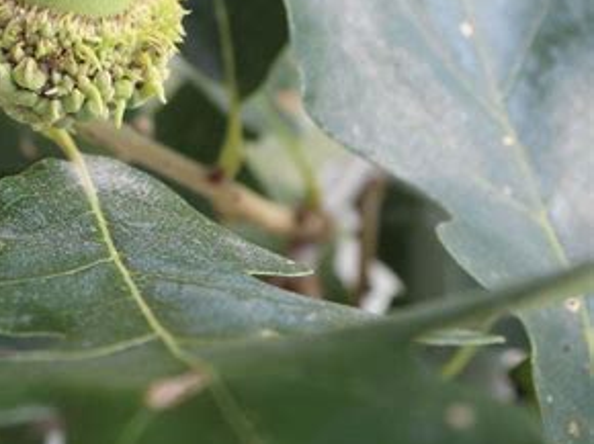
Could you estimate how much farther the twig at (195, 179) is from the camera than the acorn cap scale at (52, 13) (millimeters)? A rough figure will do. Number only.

48

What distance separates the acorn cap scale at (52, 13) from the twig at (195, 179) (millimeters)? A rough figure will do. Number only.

56

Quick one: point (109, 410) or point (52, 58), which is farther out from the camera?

point (52, 58)

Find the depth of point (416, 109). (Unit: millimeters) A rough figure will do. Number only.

239

